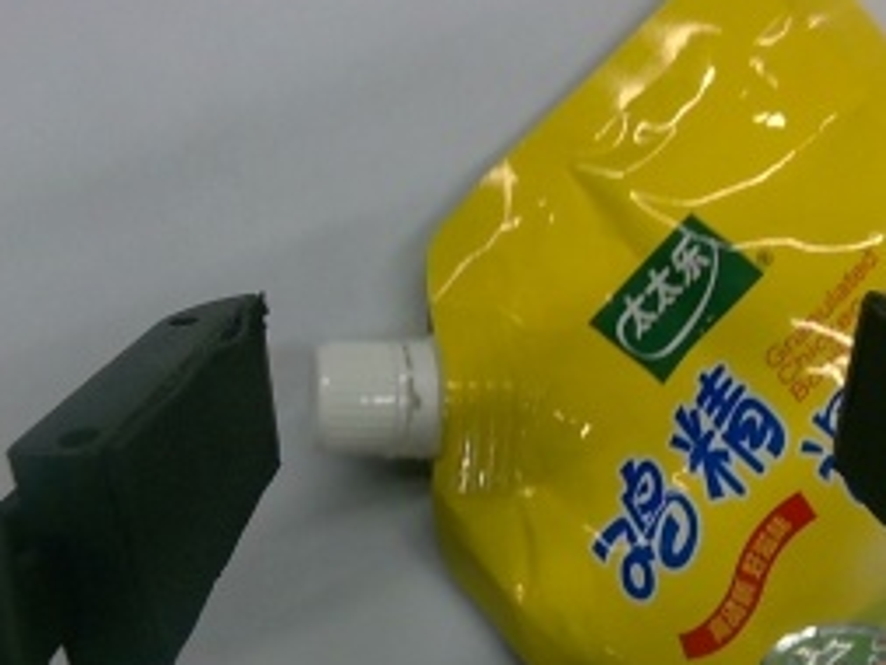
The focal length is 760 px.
If you ran np.flipud on the photo, which side would the yellow pouch appear on, left or right?

Right.

Measuring distance in pixels from the image's bottom edge, which of the yellow pouch or the white screw cap near (372, 376) is closer?

The white screw cap.

Sweeping your gaze up the frame from its lower edge, which would you notice first, the yellow pouch or the white screw cap near (372, 376)?

The white screw cap.

A person faces the camera. To push the white screw cap near (372, 376) toward the yellow pouch, which way should they slide it, their right or left?

Left.

